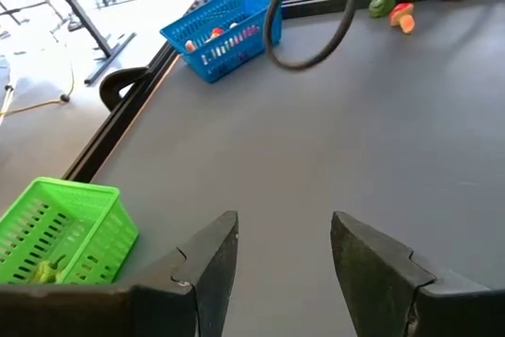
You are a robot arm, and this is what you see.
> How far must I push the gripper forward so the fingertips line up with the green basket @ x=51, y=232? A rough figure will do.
approx. 6 inches
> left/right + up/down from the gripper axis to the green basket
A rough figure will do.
9 inches left, then 4 inches down
